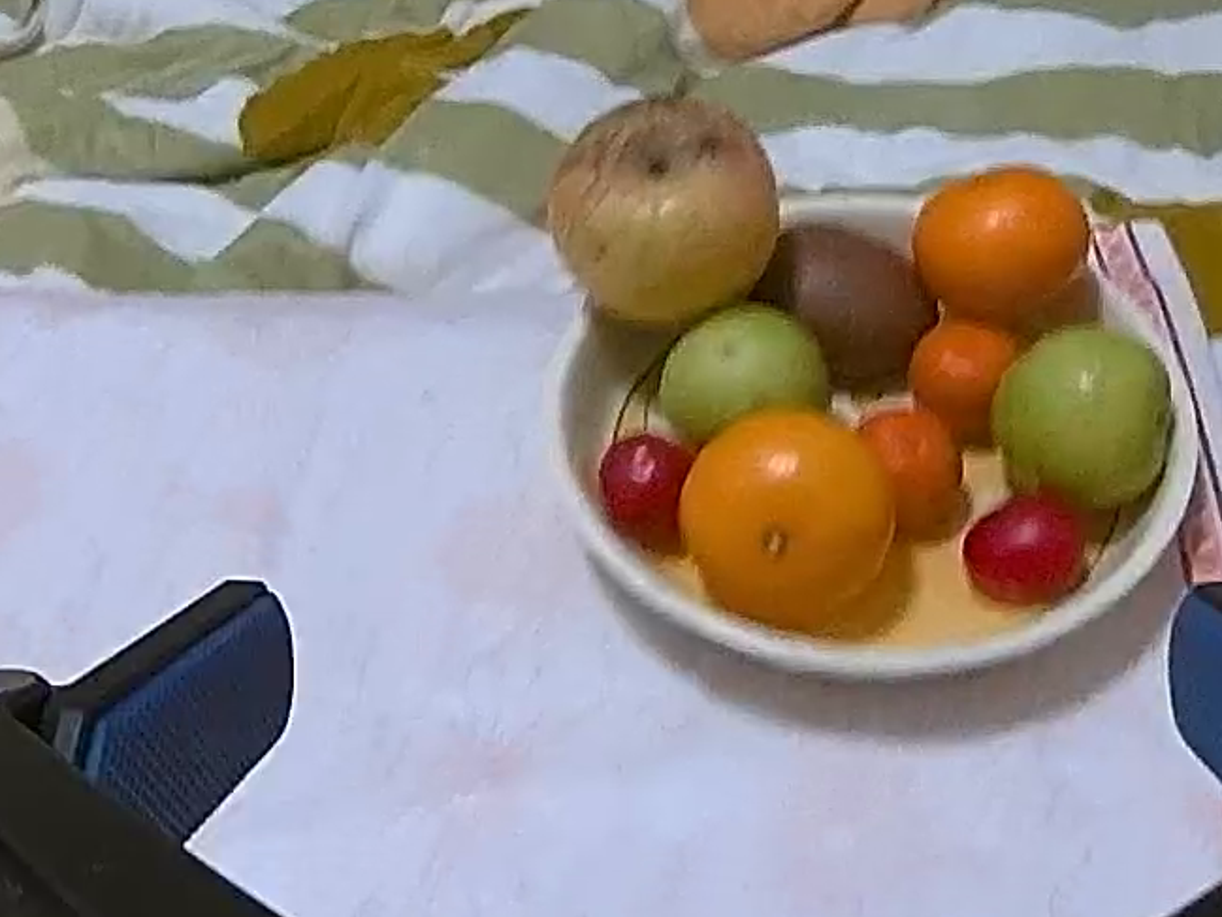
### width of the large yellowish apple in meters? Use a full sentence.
The large yellowish apple measures 0.069 m across.

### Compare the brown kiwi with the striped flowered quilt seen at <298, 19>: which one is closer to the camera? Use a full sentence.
Comparing the brown kiwi and the striped flowered quilt, the smaller distance from the camera belongs to the brown kiwi.

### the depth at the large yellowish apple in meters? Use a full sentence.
The camera is separated from the large yellowish apple by 0.420 m.

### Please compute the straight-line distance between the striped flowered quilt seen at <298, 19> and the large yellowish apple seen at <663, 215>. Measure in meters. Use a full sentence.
The distance from the striped flowered quilt seen at <298, 19> to the large yellowish apple seen at <663, 215> is 0.722 m.

